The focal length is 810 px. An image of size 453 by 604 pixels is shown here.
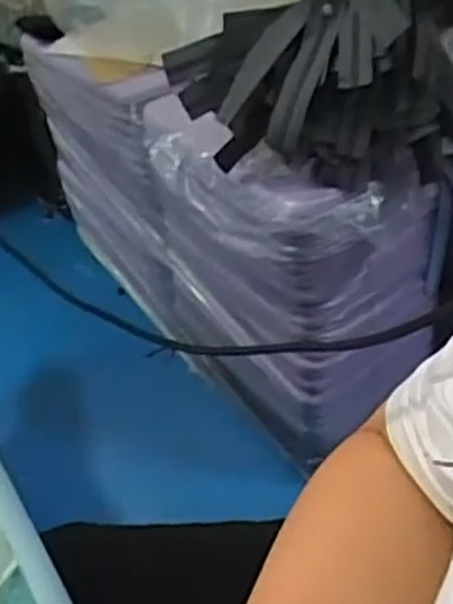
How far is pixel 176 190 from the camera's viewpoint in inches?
42.13

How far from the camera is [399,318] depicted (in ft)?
3.724

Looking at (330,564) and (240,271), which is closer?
(330,564)

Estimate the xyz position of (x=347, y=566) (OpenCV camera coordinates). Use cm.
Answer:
(5.6, 12.2, 37.4)

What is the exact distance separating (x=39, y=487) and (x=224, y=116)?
68.8 cm

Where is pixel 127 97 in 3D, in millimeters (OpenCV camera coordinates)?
(-143, -295, 1171)

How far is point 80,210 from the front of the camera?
1.530 meters

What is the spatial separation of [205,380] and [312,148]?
1.801 ft

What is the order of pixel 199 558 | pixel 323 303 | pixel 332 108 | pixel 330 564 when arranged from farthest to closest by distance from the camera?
pixel 323 303, pixel 332 108, pixel 199 558, pixel 330 564

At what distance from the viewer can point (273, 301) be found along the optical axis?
1.065 metres

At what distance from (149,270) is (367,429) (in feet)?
3.162

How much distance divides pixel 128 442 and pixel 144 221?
36.7cm

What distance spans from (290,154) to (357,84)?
0.108 meters

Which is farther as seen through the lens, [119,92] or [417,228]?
[119,92]

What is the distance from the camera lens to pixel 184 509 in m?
1.292

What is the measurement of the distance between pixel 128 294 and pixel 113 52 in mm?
463

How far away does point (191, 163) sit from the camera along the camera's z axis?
1052mm

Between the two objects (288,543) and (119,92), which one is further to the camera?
(119,92)

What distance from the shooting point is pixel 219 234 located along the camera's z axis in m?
1.049

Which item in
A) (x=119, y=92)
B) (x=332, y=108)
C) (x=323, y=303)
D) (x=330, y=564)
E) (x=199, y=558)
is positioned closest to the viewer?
(x=330, y=564)

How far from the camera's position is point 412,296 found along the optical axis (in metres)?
1.128

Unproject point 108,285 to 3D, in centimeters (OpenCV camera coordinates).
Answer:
(-22.7, -3.1, 156.6)

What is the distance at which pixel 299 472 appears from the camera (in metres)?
1.219
